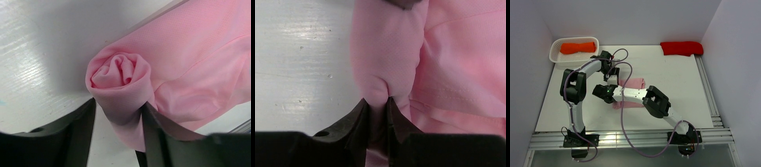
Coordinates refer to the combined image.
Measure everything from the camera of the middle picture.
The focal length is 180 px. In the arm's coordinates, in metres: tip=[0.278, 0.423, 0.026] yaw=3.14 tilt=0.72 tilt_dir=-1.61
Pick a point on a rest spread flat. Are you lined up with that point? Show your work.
Rest spread flat: at (470, 55)
Going straight down, the gripper lands at: (377, 102)
Gap right in the image ≈ 0.078 m
Gap up in the image ≈ 0.040 m
Image right, in the arm's axes = (cos(yaw), sin(yaw)) = (cos(3.14), sin(3.14)) = (-1.000, 0.002)
Image up, in the arm's axes = (-sin(yaw), cos(yaw)) = (-0.002, -1.000)
Move = gap right × image right + gap up × image up = 0.078 × (-1.000, 0.002) + 0.040 × (-0.002, -1.000) = (-0.078, -0.040) m
Goal = tip + move = (0.278, 0.423) + (-0.078, -0.040) = (0.200, 0.383) m
Distance to move = √((-0.078)² + (-0.040)²) = 0.088 m
Lined up (within 0.02 m)? 0.088 ≥ 0.02, so no
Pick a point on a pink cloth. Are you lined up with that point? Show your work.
Pink cloth: at (377, 101)
Going straight down, the gripper lands at: (377, 102)
Gap right in the image ≈ -0.001 m
Gap up in the image ≈ 0.006 m
Image right, in the arm's axes = (cos(yaw), sin(yaw)) = (cos(3.14), sin(3.14)) = (-1.000, 0.002)
Image up, in the arm's axes = (-sin(yaw), cos(yaw)) = (-0.002, -1.000)
Move = gap right × image right + gap up × image up = -0.001 × (-1.000, 0.002) + 0.006 × (-0.002, -1.000) = (0.001, -0.006) m
Goal = tip + move = (0.278, 0.423) + (0.001, -0.006) = (0.279, 0.417) m
Distance to move = √(0.001² + (-0.006)²) = 0.006 m
Lined up (within 0.02 m)? 0.006 < 0.02, so yes
